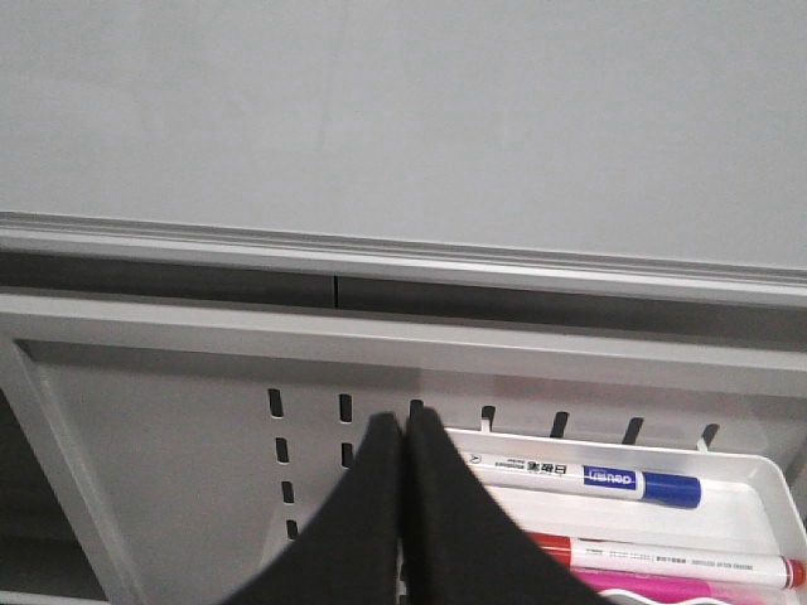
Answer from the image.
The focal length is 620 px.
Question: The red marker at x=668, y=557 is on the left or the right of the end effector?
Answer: right

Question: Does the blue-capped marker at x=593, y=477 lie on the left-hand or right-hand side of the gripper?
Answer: right

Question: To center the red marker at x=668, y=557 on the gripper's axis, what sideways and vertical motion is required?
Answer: right: 12.7 cm and down: 15.7 cm

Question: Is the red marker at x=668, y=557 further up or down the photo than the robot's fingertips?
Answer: down

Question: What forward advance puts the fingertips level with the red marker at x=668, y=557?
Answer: about 13.7 cm

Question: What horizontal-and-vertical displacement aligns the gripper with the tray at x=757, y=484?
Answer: right: 19.2 cm and down: 14.8 cm

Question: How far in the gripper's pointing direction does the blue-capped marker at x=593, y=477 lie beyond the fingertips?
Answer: about 18.3 cm

